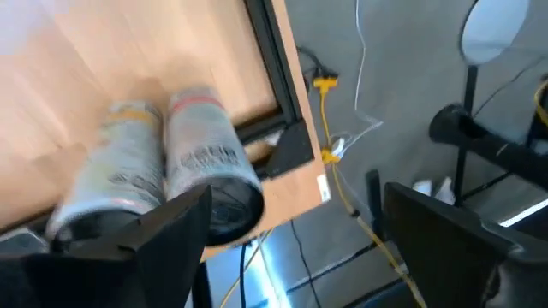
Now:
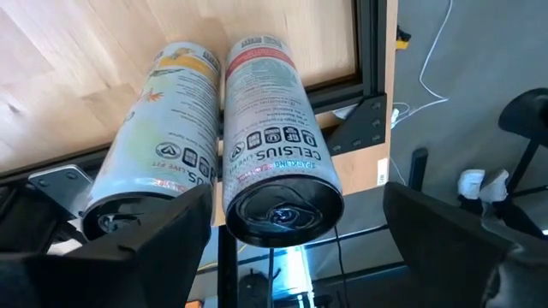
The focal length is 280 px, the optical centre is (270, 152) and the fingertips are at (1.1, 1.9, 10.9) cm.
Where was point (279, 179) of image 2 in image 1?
[208, 182]
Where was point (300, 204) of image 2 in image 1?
[229, 202]
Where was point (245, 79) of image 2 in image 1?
[180, 120]
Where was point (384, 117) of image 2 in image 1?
[308, 138]
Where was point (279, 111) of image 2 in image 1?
[206, 137]
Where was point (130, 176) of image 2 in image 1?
[90, 200]
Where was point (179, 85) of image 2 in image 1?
[126, 132]
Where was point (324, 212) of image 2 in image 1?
[252, 209]
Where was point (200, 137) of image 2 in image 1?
[147, 168]
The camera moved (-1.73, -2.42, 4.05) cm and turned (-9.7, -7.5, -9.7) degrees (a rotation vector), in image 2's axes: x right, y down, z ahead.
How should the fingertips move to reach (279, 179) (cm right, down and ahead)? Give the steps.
Match in image 1: (208, 182)
Lens distortion: small
Corrected for the turn = (208, 182) rotated by (9.7, 7.5, 9.7) degrees = (245, 127)
Shift in y = 127 - 179 = -52 px
Pixels from centre = 127 - 152 = -25 px
Depth = (focal length * move down - pixels from centre * move ahead) / shift = (280 * (-2.42) - (-25) * 4.05) / (-52) = (-677.6 - (-101.25)) / (-52) = -576.35 / (-52) = 11.1 cm
Right of the camera = (x - centre x) * depth / focal length = (279 - 270) * 11.1 / 280 = 0.4 cm
Down from the camera = (y - centre y) * depth / focal length = (179 - 152) * 11.1 / 280 = 1.1 cm
From the fingertips = (right, down, depth) - fingertips = (0.4, 1.1, 11.1) - (1.1, 1.9, 10.9) = (-0.7, -0.8, 0.2) cm
Between the fingers? yes
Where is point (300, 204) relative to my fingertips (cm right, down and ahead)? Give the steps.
Match in image 1: (229, 202)
Lens distortion: small
Corrected for the turn = (229, 202) rotated by (9.7, 7.5, 9.7) degrees = (263, 150)
Shift in y = 150 - 204 = -54 px
Pixels from centre = 150 - 152 = -2 px
Depth = (focal length * move down - pixels from centre * move ahead) / shift = (280 * (-2.42) - (-2) * 4.05) / (-54) = (-677.6 - (-8.1)) / (-54) = -669.5 / (-54) = 12.4 cm
Right of the camera = (x - centre x) * depth / focal length = (300 - 270) * 12.4 / 280 = 1.3 cm
Down from the camera = (y - centre y) * depth / focal length = (204 - 152) * 12.4 / 280 = 2.3 cm
From the fingertips = (right, down, depth) - fingertips = (1.3, 2.3, 12.4) - (1.1, 1.9, 10.9) = (0.2, 0.4, 1.5) cm
Between the fingers? maybe
